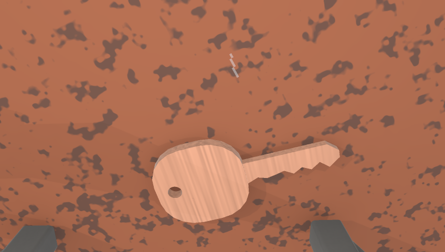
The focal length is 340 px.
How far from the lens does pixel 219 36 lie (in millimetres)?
80

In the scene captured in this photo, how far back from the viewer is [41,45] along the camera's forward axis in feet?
0.260

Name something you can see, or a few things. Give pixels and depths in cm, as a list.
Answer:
- key [223,176]: 9.4 cm

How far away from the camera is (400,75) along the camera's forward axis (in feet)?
0.282

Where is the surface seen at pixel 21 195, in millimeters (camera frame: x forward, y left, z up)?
(98, 58, -20)

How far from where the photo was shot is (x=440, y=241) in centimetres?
11.4

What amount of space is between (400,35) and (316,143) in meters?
0.033

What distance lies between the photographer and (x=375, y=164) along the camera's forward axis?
3.87 inches

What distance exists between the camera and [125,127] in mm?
90

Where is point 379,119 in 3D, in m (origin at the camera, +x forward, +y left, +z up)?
(0.091, -0.042, 0.002)

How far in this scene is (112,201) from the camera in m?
0.101

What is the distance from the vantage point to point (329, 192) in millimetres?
102
